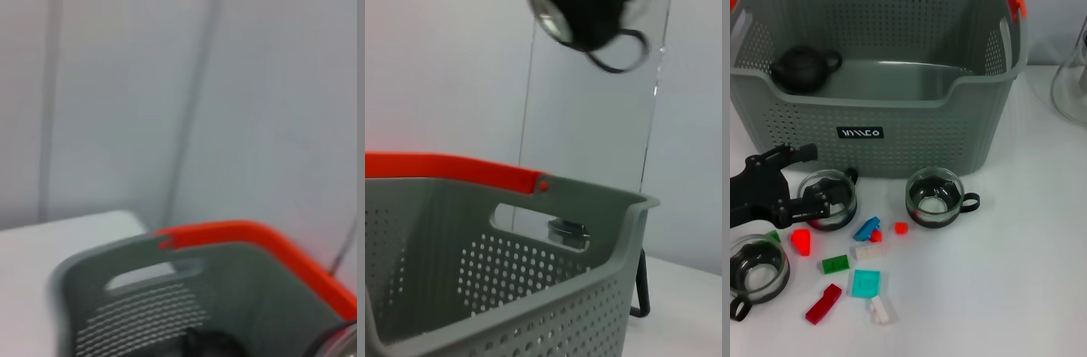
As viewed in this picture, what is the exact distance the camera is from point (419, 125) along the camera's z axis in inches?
20.00

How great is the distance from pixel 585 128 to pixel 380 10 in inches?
15.68

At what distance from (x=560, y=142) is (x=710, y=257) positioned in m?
0.403

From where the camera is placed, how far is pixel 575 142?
762 millimetres

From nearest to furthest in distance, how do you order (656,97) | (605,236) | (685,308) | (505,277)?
(605,236) < (505,277) < (685,308) < (656,97)

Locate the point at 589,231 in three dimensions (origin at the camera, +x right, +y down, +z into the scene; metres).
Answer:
(0.040, 0.047, 0.427)

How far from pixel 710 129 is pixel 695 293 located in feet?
1.036

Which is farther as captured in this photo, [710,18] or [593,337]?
[710,18]

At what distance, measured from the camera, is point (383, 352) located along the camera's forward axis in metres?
0.170

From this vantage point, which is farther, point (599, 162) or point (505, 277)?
point (599, 162)

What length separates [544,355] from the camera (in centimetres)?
26.3

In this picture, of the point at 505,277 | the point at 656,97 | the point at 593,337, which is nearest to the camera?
the point at 593,337

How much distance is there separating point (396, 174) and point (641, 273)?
0.303 metres

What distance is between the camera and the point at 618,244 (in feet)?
1.060

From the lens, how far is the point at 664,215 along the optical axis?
0.963m

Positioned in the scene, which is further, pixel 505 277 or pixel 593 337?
pixel 505 277

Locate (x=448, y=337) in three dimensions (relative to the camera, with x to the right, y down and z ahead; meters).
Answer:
(-0.037, 0.062, 0.193)

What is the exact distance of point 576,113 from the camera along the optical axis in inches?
29.40

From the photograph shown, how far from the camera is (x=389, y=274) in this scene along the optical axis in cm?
48.4

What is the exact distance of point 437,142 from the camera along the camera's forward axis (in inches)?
20.91

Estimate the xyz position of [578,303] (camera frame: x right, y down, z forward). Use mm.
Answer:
(20, 73, 286)

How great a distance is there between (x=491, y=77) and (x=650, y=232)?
53.5 centimetres

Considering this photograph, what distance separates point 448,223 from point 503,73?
20.1 cm
